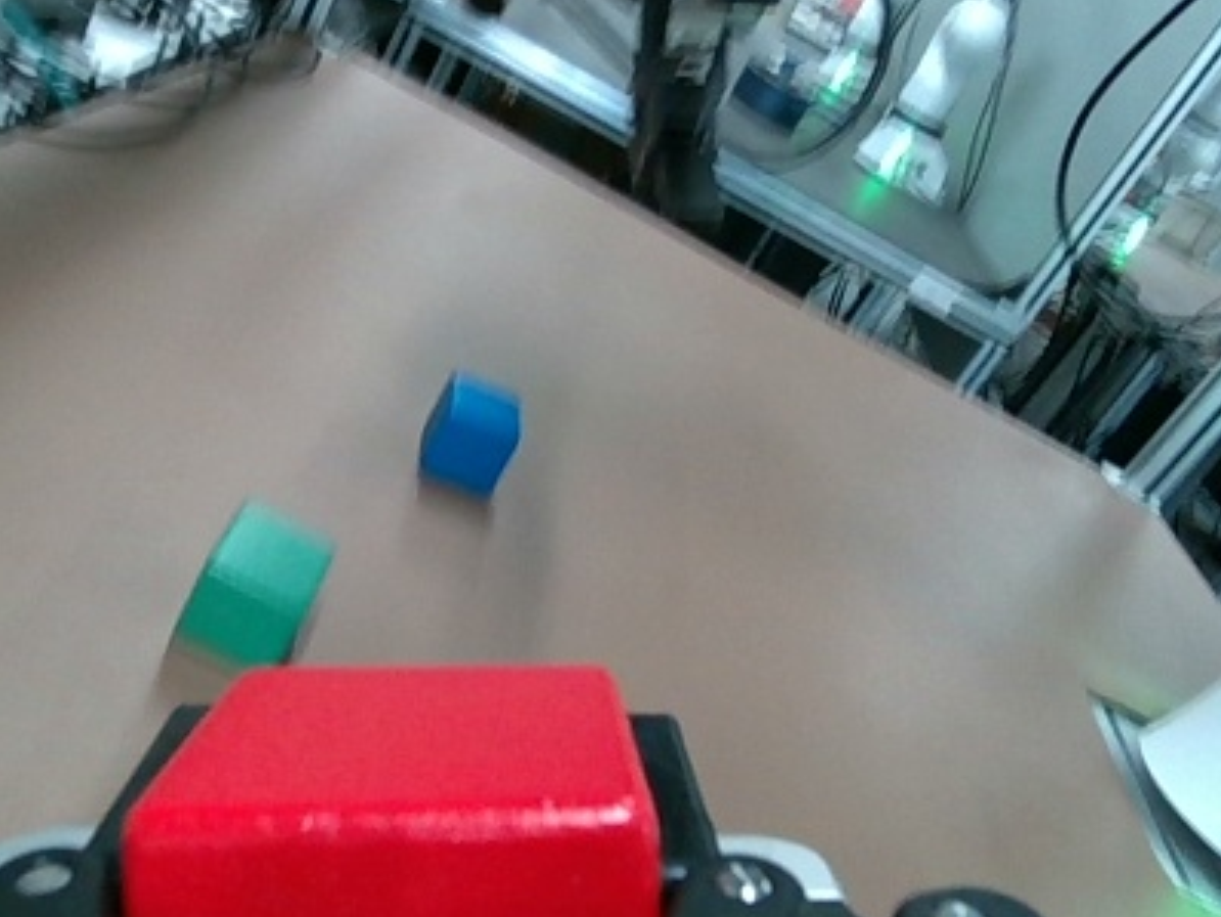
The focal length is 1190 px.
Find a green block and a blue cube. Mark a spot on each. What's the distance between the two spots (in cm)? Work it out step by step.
Green block: pixel (253, 599), depth ≈ 53.9 cm
Blue cube: pixel (470, 440), depth ≈ 75.3 cm
Difference in the image plane ≈ 10.7 cm
Depth difference = 75.3 - 53.9 = 21.4 cm
Distance = sqrt(difference in the image plane^2 + depth difference^2) = sqrt(10.7^2 + 21.4^2) = 23.9 cm
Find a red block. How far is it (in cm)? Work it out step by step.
Position in the image: (375, 860)
Opposite edges: (124, 857), (658, 857)
Span in the image = 658 - 124 = 534 px
Actual span ≈ 4.9 cm
Distance = focal length * actual span / span in the image = 1190 * 4.9 / 534 = 10.9 cm
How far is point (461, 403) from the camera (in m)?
0.75
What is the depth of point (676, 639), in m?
0.74
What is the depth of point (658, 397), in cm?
104.8
